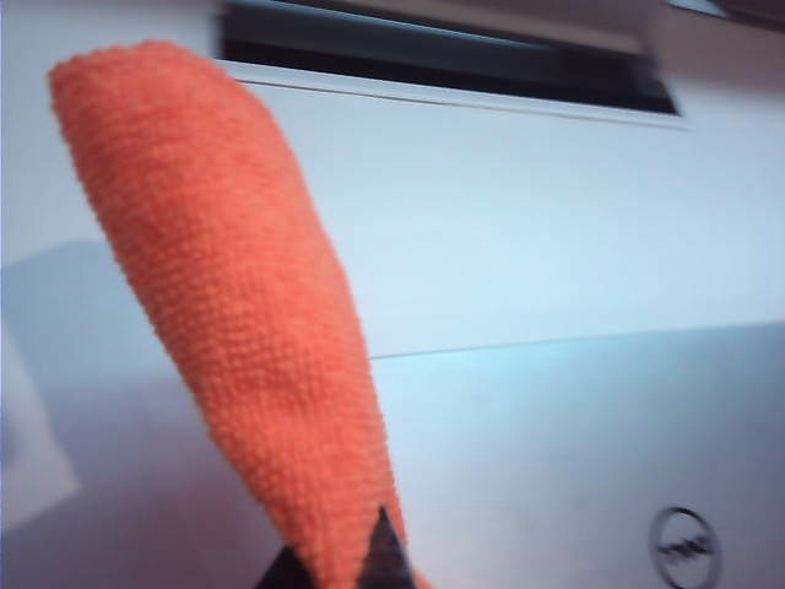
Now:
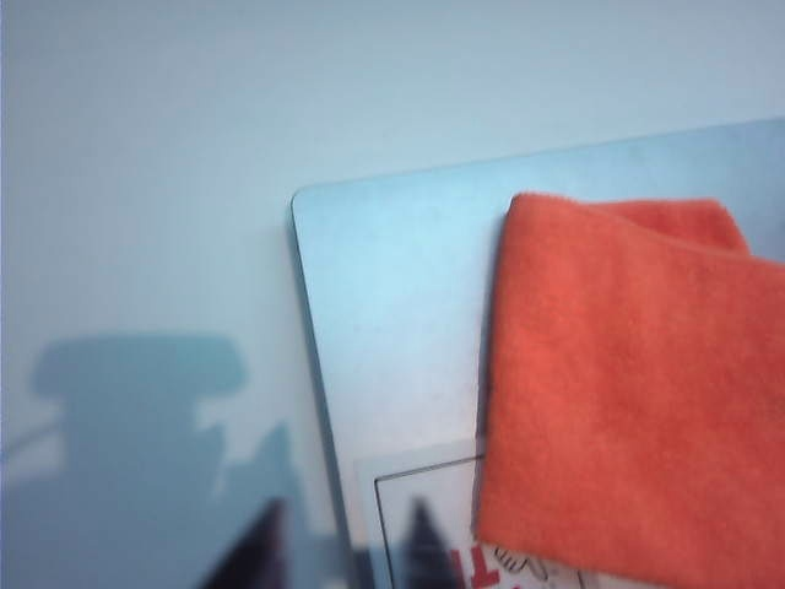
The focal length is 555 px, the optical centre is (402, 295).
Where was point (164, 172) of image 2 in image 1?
hidden
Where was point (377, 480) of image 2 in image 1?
out of view
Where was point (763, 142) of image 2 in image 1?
[733, 345]
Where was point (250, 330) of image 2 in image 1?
hidden
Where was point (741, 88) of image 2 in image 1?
[702, 290]
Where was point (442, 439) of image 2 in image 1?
out of view
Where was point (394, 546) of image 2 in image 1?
out of view
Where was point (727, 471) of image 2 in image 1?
out of view
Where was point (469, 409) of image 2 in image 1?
out of view
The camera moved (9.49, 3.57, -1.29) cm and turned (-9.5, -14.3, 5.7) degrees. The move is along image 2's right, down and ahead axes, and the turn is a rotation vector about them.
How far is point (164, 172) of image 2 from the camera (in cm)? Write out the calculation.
Match in image 1: hidden, so can't triangulate
Depth by eye: about 28.7 cm
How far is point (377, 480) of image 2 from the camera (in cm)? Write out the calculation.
Match in image 1: out of view, so can't triangulate
Depth by eye: about 23.6 cm
